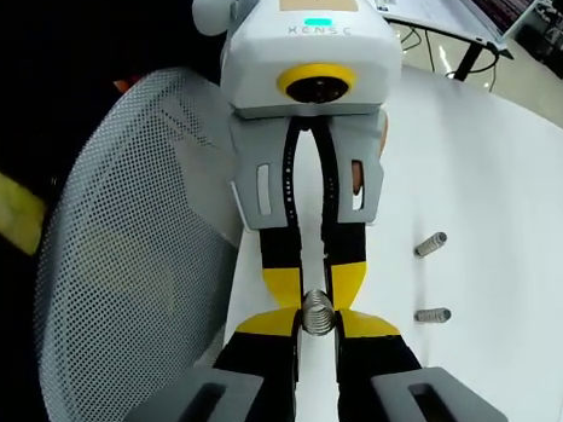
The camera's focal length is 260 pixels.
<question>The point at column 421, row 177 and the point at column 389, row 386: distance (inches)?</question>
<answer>12.7 inches</answer>
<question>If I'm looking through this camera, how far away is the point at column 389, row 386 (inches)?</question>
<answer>2.0 inches</answer>
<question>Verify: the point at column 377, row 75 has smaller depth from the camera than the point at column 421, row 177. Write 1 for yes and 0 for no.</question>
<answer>1</answer>
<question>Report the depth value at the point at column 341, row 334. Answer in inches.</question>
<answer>3.4 inches</answer>
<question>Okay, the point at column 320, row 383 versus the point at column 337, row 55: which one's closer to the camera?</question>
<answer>the point at column 337, row 55</answer>
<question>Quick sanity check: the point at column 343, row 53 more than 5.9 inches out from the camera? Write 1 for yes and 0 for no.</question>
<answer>0</answer>
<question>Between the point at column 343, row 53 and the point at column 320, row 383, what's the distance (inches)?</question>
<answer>10.8 inches</answer>
